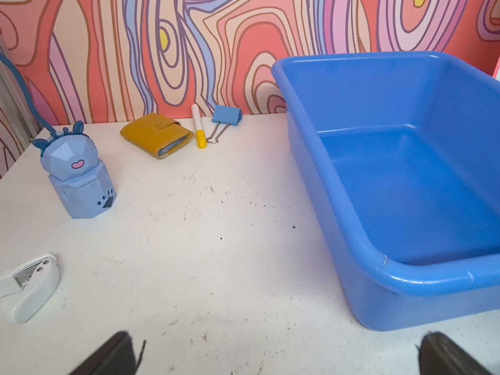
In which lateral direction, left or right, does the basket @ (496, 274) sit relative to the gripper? right
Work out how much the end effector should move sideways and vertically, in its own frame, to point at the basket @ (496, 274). 13.9 cm to the right, then 4.7 cm down
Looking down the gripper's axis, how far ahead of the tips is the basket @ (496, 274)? 8.1 cm
